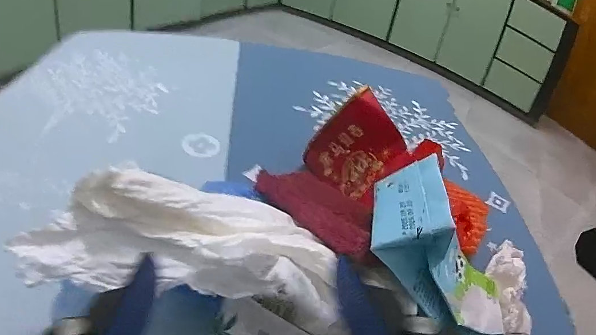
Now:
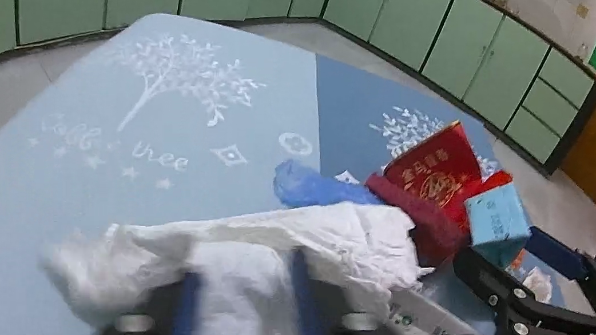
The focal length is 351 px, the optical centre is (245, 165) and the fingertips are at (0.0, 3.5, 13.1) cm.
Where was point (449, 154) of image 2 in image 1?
[363, 129]
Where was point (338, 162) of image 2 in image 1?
[249, 157]
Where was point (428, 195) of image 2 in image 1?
[350, 179]
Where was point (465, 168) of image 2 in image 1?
[384, 142]
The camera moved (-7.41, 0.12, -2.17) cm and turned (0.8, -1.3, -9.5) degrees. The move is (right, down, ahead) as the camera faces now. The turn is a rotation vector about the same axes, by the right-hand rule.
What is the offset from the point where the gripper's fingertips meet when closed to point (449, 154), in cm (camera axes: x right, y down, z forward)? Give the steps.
In image 1: (363, 129)
Lens distortion: too large to triangulate
Depth by eye ≈ 24.1 cm
Right of the camera ≈ 15.9 cm
Down from the camera ≈ -0.9 cm
From the fingertips = (right, down, depth) - fingertips = (15.9, -0.9, 24.1) - (0.0, 3.5, 13.1) = (15.9, -4.4, 11.0) cm
Between the fingers? no
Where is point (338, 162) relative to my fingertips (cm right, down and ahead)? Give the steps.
In image 1: (249, 157)
Lens distortion: small
Corrected for the turn = (249, 157) rotated by (-0.8, 1.3, 9.5) degrees = (258, 163)
Disparity in x = 258 - 338 = -80 px
Pixels from centre = 258 - 245 = 13 px
Depth = (focal length × move right - pixels from centre × move ahead) / disparity = (351 × (-7.41) - 13 × (-2.17)) / (-80) = (-2600.91 - (-28.21)) / (-80) = -2572.7 / (-80) = 32.2 cm
Right of the camera ≈ 8.7 cm
Down from the camera ≈ -0.3 cm
From the fingertips = (right, down, depth) - fingertips = (8.7, -0.3, 32.2) - (0.0, 3.5, 13.1) = (8.7, -3.8, 19.1) cm
Between the fingers? no
